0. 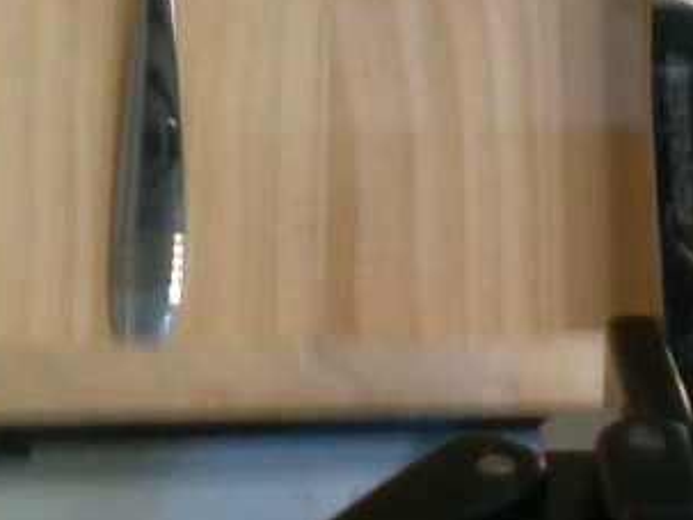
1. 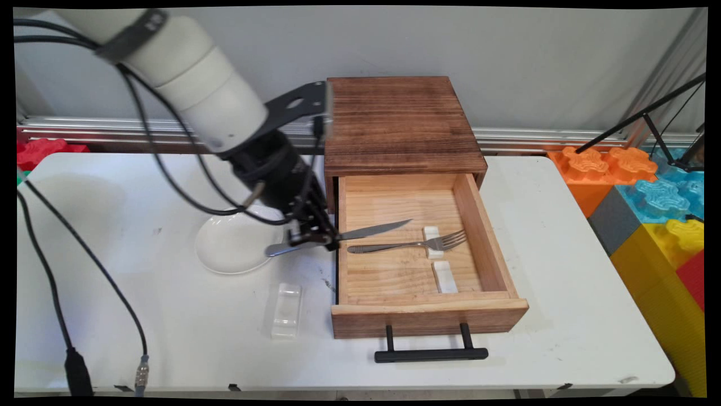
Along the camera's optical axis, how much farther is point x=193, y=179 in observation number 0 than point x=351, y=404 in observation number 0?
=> 9.4cm
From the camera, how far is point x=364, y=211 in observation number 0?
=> 38.8cm
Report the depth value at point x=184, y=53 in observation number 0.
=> 39.0cm
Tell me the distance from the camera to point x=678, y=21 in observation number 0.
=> 16.9cm
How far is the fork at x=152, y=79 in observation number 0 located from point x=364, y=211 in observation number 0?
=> 7.0cm
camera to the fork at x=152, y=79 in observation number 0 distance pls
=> 38.8cm
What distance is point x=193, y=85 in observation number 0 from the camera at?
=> 38.9cm
